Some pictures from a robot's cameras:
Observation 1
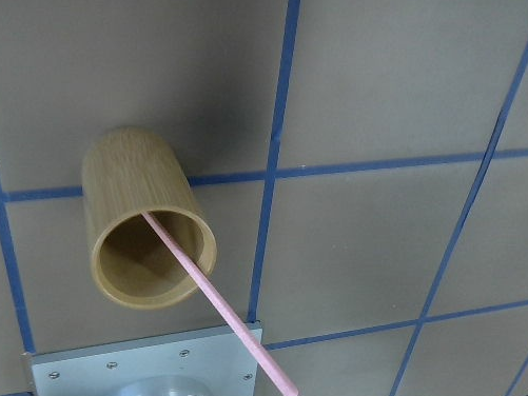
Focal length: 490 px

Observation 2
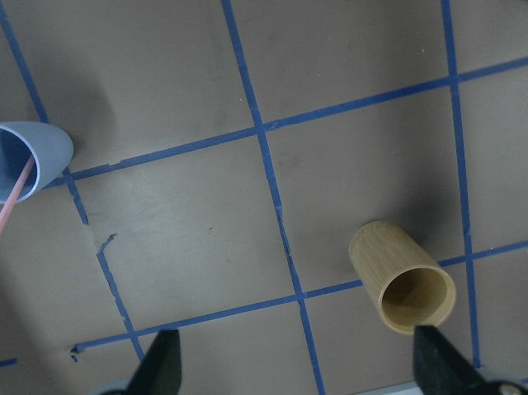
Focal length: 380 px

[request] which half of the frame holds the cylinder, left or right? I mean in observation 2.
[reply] right
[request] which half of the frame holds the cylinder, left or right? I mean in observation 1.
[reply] left
